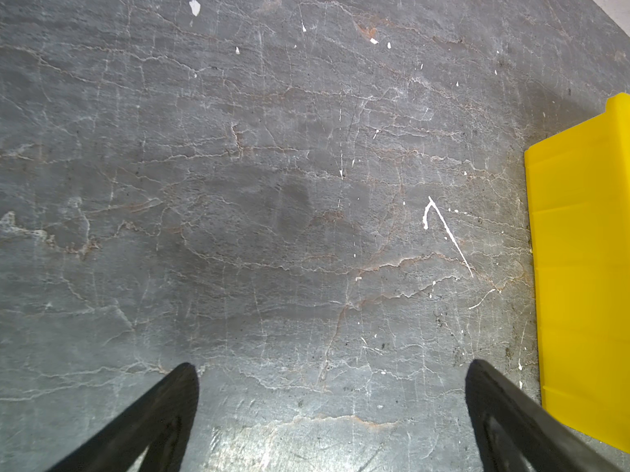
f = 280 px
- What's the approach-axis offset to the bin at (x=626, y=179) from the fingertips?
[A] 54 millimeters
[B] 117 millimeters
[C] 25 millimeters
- B
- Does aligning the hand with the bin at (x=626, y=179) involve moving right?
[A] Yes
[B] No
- A
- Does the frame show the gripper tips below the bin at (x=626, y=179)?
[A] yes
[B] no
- A
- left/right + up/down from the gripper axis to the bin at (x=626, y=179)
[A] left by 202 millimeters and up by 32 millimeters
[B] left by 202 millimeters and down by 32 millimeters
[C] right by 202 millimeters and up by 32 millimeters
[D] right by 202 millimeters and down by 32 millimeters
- C
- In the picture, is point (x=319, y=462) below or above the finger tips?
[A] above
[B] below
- B
